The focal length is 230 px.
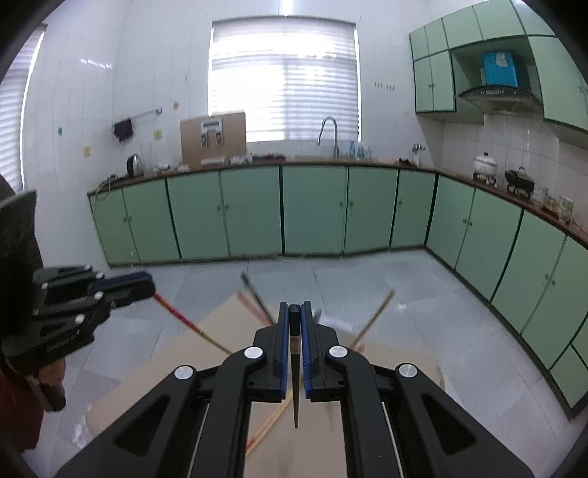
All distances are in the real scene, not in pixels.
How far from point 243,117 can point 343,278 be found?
143.8cm

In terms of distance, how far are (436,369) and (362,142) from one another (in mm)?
2100

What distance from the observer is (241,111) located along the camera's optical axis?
1477mm

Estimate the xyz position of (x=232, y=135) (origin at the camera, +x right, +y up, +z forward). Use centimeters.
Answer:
(-47.4, 89.3, 154.9)

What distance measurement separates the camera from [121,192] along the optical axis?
1.40m

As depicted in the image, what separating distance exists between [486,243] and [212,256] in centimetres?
209.5

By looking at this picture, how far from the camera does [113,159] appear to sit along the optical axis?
166.2 cm

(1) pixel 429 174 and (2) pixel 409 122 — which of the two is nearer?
(1) pixel 429 174

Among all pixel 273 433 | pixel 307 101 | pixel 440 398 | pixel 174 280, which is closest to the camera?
pixel 440 398

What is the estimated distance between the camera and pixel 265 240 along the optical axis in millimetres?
1736

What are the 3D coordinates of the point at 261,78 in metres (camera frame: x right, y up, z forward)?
(-0.298, 1.571, 1.605)

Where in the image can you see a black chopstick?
(295, 353)

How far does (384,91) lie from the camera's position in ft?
5.66

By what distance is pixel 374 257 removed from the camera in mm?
1838

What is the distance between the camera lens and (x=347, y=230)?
174.5 centimetres

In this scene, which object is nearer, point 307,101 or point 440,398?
point 440,398

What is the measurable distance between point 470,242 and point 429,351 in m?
0.94

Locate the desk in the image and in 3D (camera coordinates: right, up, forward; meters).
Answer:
(407, 356), at (0.252, -0.235, 0.415)

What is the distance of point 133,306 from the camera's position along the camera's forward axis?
1.26 metres
